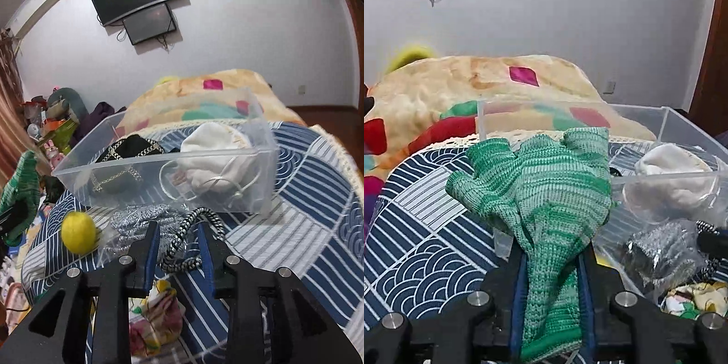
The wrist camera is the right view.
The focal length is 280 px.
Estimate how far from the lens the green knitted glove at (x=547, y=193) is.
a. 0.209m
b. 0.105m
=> b
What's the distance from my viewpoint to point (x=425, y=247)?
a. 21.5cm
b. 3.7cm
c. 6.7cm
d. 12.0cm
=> a
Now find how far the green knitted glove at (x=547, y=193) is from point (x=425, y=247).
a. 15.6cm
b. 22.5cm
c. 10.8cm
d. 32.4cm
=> a
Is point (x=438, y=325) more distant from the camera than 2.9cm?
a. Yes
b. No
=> a
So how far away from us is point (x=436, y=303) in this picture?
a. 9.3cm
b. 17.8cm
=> b
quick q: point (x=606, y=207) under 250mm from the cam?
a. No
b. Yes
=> b
